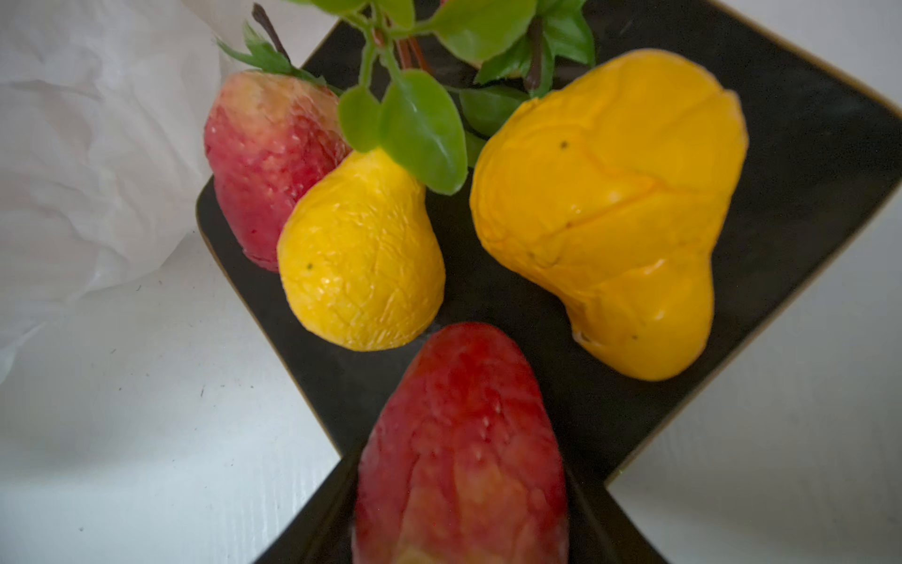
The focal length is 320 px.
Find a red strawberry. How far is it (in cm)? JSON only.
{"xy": [461, 429], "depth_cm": 7.1}
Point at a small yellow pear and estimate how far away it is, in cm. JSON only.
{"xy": [361, 254], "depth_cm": 8.8}
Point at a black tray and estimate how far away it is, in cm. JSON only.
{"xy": [804, 170], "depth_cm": 9.7}
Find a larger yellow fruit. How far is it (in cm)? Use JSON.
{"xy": [614, 209], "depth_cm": 6.2}
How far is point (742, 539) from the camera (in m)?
0.11
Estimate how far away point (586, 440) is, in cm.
10.7
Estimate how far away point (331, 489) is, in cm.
7.1
